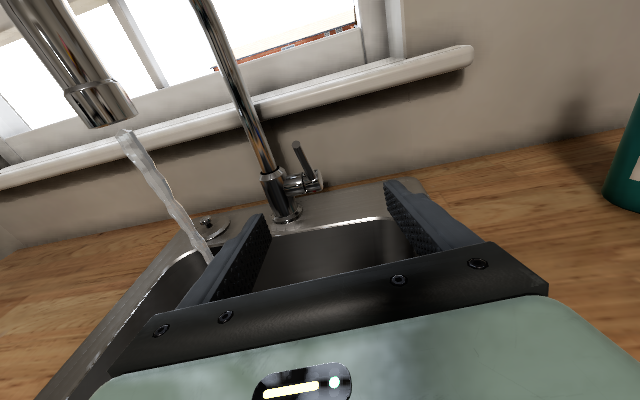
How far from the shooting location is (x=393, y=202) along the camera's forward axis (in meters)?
0.156

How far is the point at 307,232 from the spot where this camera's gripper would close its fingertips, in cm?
17.3

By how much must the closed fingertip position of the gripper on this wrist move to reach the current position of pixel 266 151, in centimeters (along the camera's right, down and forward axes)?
(-7.8, -7.6, 14.8)

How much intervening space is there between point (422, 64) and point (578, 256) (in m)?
0.256

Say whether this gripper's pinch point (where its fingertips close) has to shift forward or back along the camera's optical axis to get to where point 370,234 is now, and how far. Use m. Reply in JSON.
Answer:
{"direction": "forward", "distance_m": 0.161}

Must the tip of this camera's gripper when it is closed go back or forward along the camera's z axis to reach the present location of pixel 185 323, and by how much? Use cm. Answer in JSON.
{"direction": "back", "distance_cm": 11.3}

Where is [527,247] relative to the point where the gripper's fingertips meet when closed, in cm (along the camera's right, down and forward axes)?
(20.0, 3.8, 5.1)

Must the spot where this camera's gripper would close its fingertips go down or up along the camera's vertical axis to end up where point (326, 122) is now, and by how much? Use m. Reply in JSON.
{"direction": "up", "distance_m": 0.133}

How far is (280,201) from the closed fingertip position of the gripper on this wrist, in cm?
18.7

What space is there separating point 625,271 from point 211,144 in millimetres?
511

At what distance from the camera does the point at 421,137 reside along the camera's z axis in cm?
38.9

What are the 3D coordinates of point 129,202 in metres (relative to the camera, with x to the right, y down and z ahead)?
(-0.389, 0.005, 0.491)

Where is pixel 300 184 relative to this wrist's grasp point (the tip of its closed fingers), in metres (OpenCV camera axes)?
(-0.032, -0.032, 0.164)

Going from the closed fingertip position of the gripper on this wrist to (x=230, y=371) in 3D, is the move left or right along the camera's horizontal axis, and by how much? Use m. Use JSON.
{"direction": "left", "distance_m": 0.023}

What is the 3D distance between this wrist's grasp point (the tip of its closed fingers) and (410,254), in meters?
0.188

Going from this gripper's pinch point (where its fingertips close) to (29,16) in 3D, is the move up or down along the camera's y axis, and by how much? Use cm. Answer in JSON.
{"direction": "up", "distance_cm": 8.7}

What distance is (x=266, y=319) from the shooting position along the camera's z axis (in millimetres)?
65

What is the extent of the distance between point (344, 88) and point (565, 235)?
288 millimetres

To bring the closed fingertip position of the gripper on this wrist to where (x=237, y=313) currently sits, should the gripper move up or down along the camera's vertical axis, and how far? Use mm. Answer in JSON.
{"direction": "down", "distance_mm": 24}

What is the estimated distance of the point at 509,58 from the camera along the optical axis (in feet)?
1.071
